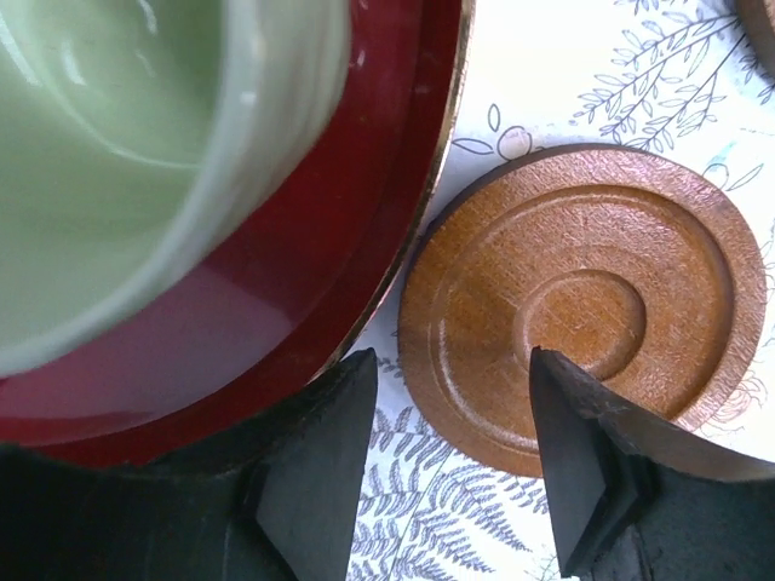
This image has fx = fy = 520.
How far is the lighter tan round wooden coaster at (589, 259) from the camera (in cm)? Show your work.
Actual span ≈ 10.7 cm
Opposite edges: (399, 356), (756, 248)
Apparent span = √((756 - 399)² + (356 - 248)²) = 373 px
Depth = focal length × actual span / apparent span = 520 × 10.7 / 373 = 14.9 cm
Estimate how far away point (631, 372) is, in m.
0.162
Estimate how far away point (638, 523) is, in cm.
6.5
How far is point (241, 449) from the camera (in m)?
0.074
